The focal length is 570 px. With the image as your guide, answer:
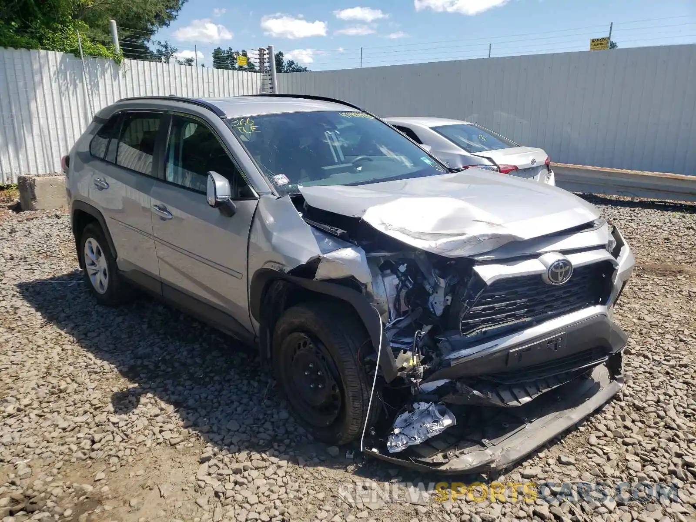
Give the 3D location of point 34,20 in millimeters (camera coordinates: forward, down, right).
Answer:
(12727, -5418, -7063)

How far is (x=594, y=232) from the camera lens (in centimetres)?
338

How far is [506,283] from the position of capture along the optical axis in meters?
2.99

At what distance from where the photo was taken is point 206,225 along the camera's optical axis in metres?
3.84

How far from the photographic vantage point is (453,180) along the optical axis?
4.01 m

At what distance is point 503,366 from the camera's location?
2.96 metres

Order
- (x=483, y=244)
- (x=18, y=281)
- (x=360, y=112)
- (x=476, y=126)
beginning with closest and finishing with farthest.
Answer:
1. (x=483, y=244)
2. (x=360, y=112)
3. (x=18, y=281)
4. (x=476, y=126)

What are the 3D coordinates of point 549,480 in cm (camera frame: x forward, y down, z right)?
(297, 115, 106)

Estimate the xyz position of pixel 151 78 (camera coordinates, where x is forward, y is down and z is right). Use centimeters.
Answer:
(1375, -443, -478)

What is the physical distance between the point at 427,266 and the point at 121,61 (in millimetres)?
12324

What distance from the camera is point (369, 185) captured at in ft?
12.3

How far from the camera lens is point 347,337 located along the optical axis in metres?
3.01

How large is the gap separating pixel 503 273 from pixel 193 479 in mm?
2002

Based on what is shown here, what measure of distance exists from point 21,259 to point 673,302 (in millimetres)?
7552

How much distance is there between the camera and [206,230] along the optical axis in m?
3.84

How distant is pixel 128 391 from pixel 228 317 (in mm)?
905

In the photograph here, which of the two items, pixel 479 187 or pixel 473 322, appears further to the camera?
pixel 479 187

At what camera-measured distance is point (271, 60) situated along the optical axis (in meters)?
16.4

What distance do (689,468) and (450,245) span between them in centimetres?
179

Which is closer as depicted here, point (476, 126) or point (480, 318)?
point (480, 318)

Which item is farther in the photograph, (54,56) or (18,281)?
(54,56)

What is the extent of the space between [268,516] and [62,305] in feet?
13.0

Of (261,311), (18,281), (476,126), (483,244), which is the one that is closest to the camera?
(483,244)
